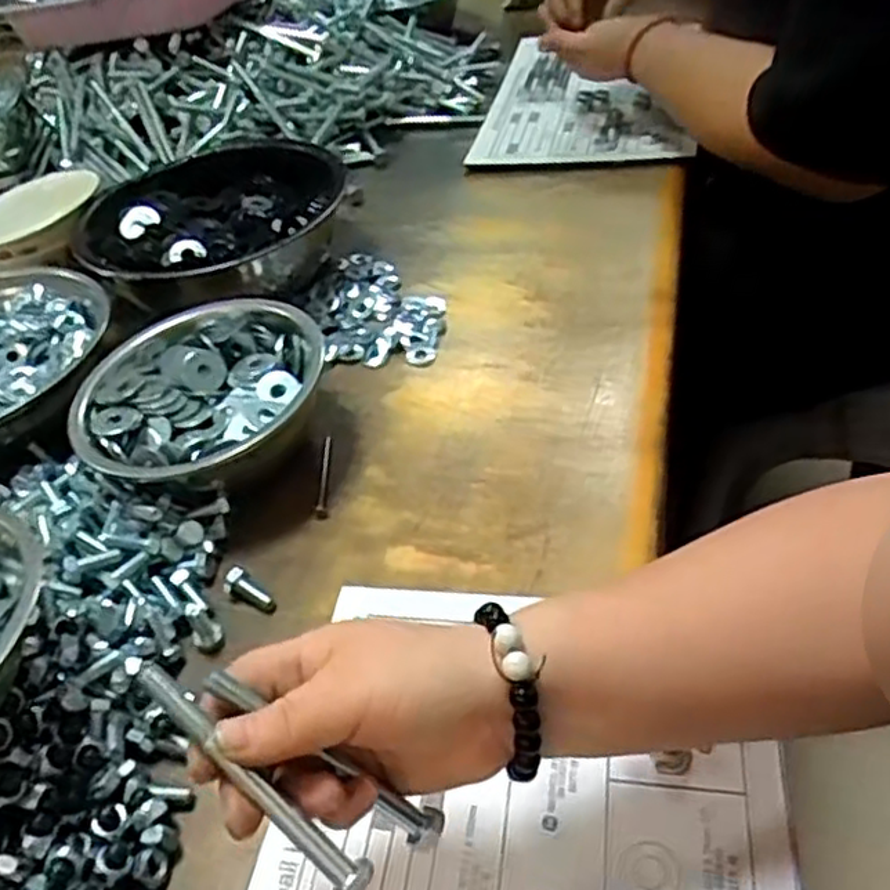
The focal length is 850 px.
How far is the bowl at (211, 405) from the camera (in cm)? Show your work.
Opposite edges: (75, 395), (316, 395)
True size ≈ 16.5 cm
Size in the image = 316 - 75 = 241 px
Depth = focal length × true size / size in the image = 850 × 16.5 / 241 = 58.2 cm
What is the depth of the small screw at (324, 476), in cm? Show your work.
Opposite edges: (326, 435), (320, 519)
True size ≈ 5.6 cm
Size in the image = √((326 - 320)² + (519 - 435)²) = 84 px
Depth = focal length × true size / size in the image = 850 × 5.6 / 84 = 56.7 cm
